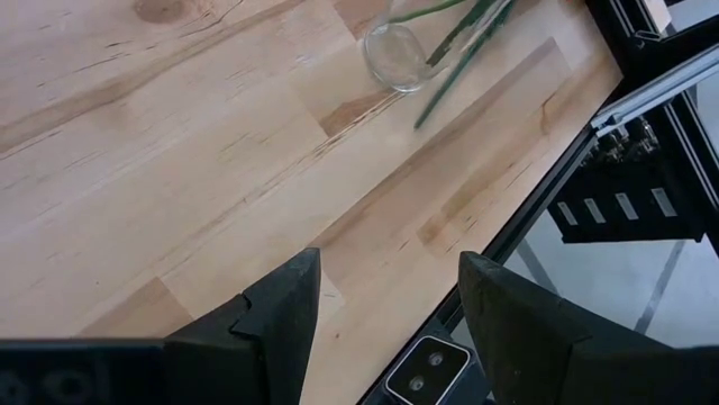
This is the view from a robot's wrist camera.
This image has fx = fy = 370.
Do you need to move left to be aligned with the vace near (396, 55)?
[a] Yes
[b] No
b
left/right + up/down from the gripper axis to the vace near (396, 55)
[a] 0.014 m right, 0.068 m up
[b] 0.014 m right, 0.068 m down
a
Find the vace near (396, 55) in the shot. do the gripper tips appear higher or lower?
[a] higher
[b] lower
b
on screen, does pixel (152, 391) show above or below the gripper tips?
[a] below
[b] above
a
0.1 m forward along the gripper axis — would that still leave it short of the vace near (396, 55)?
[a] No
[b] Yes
b
